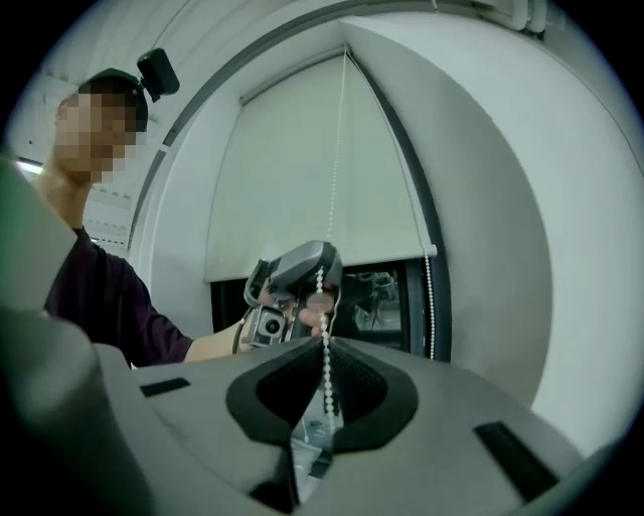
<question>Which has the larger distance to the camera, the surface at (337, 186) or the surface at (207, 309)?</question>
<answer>The surface at (207, 309)</answer>
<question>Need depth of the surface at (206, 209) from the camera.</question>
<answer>About 0.569 m</answer>
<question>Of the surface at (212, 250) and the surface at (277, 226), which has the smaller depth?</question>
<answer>The surface at (277, 226)</answer>
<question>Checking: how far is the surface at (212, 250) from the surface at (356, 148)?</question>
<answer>About 0.602 m</answer>
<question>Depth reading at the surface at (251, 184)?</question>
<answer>About 0.461 m</answer>
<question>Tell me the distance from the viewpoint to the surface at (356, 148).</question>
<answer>About 0.326 m</answer>
